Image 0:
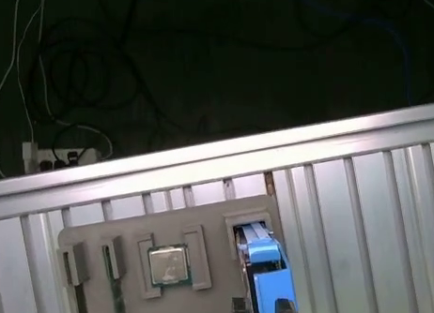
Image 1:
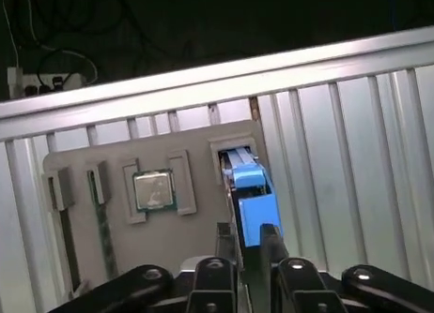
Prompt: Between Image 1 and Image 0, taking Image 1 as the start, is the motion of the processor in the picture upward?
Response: No

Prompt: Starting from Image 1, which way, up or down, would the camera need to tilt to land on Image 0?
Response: Up

